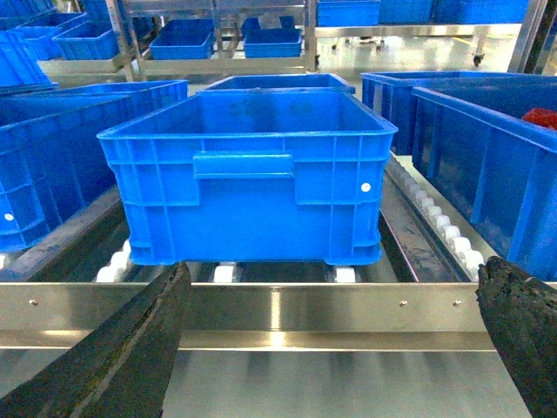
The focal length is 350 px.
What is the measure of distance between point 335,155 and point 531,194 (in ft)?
0.695

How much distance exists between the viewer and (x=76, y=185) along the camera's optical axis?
1.894 ft

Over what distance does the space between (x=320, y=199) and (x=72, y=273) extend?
0.367m

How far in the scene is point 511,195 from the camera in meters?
0.407

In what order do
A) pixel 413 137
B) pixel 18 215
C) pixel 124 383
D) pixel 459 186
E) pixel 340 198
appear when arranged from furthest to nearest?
pixel 413 137, pixel 459 186, pixel 18 215, pixel 340 198, pixel 124 383

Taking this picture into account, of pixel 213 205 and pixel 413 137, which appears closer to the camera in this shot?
pixel 213 205

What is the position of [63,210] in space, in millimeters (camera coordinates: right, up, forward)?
(-350, 10, 549)

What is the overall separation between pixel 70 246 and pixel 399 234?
1.446 feet

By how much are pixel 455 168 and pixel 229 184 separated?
40.0 centimetres

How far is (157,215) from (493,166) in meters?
0.417

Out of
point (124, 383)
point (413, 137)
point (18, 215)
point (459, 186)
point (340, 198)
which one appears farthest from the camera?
point (413, 137)

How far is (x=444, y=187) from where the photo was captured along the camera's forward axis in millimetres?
624

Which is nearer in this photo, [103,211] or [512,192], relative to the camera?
[512,192]

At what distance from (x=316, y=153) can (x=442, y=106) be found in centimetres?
36.5

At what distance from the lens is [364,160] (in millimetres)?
350

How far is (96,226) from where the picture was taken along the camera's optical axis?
20.52 inches

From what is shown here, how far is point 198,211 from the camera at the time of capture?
1.258ft

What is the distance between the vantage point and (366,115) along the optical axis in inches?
17.40

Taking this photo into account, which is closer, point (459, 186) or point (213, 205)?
point (213, 205)

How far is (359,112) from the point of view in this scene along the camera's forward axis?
50.4 cm

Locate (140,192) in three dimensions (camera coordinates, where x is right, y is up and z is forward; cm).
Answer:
(-15.5, 2.6, 37.5)

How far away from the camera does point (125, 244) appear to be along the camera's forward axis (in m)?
0.452

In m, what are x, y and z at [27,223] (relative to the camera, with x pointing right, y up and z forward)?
(-0.354, -0.009, 0.477)
